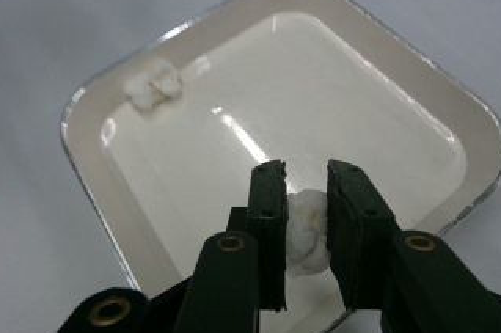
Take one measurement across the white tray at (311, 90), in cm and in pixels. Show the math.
Real size ≈ 15.3 cm
Edge pixels: (106, 228), (436, 66)
Size in the image = √((436 - 106)² + (228 - 66)²) = 368 px
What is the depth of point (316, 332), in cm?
10.8
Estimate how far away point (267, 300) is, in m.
0.076
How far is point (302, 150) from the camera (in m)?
0.154
